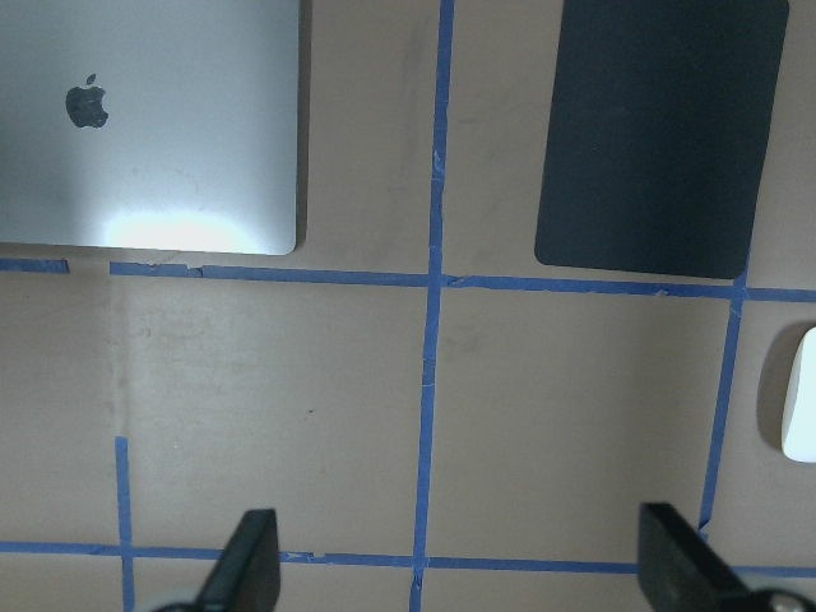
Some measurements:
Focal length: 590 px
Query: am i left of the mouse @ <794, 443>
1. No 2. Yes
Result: 2
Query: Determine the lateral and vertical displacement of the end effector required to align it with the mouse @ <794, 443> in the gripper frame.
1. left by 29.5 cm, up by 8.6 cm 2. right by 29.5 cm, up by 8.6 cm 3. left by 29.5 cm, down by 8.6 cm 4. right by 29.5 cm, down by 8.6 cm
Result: 4
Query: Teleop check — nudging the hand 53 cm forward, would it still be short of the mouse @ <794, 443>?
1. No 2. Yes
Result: 1
